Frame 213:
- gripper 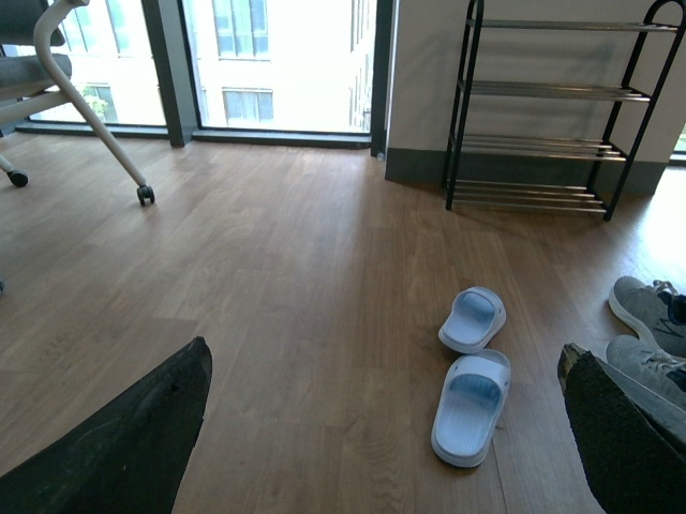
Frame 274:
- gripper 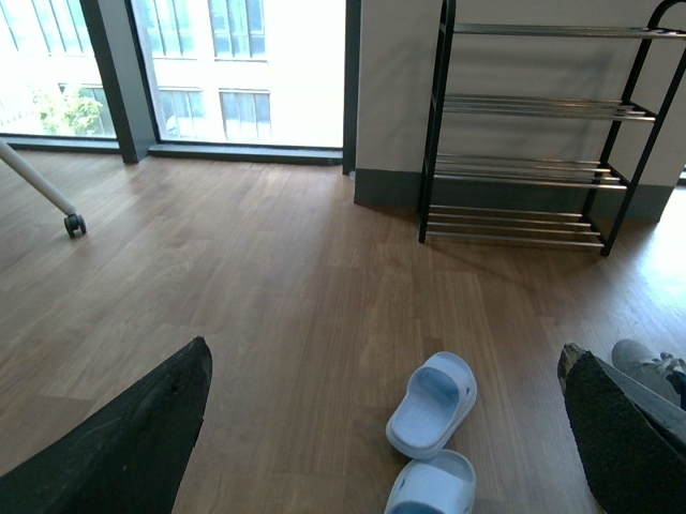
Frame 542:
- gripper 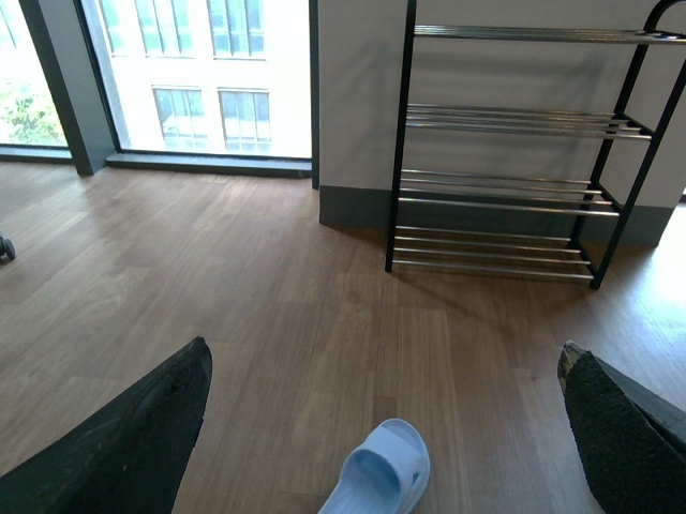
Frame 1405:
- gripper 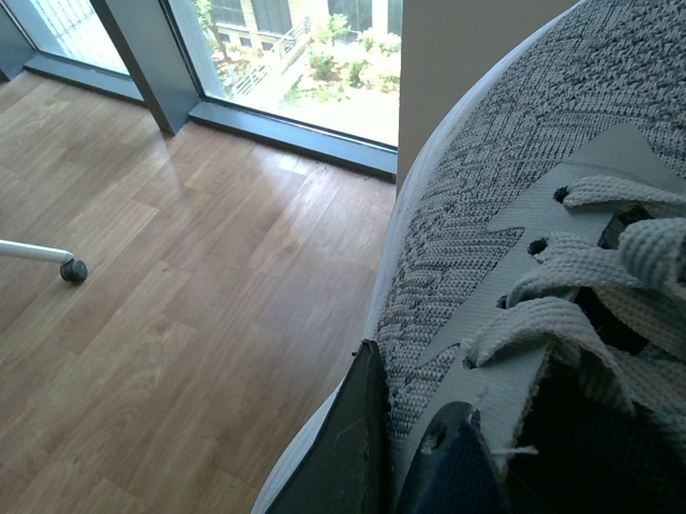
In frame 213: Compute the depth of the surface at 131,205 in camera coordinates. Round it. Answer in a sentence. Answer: Measured from the camera, the surface at 131,205 is 1.4 m away.
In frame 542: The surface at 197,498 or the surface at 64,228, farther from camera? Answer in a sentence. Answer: Comparing how far the surface at 197,498 and the surface at 64,228 are from the camera, the farther is the surface at 64,228.
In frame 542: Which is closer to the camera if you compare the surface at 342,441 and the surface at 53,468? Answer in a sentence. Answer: Of the surface at 342,441 and the surface at 53,468, the shallower in depth is the surface at 53,468.
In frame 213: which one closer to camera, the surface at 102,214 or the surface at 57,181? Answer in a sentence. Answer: Between the surface at 102,214 and the surface at 57,181, the one more in the foreground is the surface at 102,214.
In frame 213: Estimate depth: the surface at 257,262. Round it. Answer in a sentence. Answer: From where the picture was taken, the surface at 257,262 is about 1.1 m away.
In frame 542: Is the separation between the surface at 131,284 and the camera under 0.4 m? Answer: no
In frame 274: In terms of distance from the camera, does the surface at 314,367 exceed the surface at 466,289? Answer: no
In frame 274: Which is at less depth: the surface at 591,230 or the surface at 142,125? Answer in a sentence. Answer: Of the surface at 591,230 and the surface at 142,125, nearest the camera position is the surface at 591,230.
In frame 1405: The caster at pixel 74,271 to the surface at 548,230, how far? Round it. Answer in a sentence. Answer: The distance separating the caster at pixel 74,271 and the surface at 548,230 is roughly 1.2 m.
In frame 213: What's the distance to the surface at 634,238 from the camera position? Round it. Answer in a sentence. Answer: The surface at 634,238 appears at a camera distance of 1.1 m.
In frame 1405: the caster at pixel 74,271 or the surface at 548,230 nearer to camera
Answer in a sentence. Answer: Of the caster at pixel 74,271 and the surface at 548,230, the shallower in depth is the surface at 548,230.
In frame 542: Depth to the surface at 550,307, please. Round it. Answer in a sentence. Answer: The distance between the lens and the surface at 550,307 is 0.9 m.
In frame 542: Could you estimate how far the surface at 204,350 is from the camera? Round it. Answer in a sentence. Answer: The depth of the surface at 204,350 is 0.1 m.
